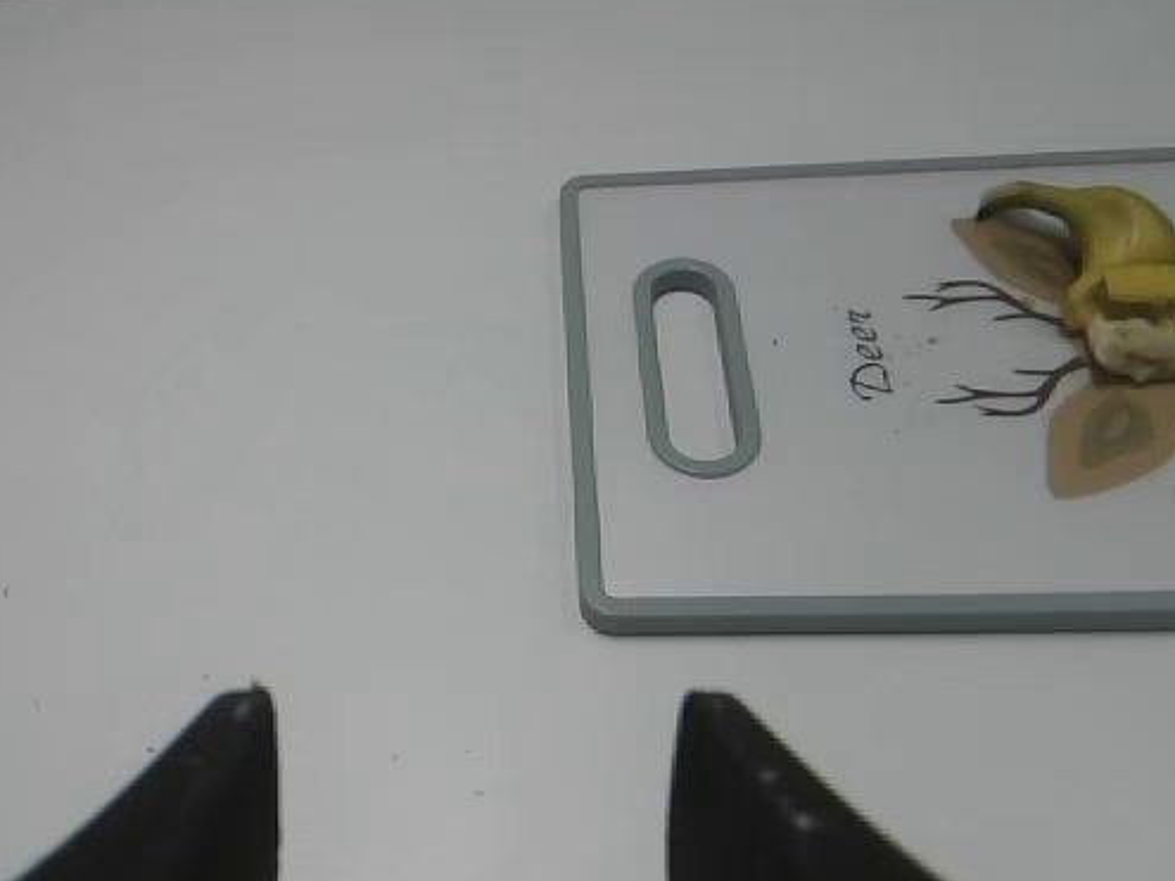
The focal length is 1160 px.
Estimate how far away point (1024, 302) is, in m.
0.448
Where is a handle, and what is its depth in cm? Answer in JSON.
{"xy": [680, 276], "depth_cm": 47.3}
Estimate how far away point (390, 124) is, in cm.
55.9
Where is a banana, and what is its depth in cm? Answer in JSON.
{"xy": [1135, 300], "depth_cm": 41.5}
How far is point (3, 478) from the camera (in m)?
0.442
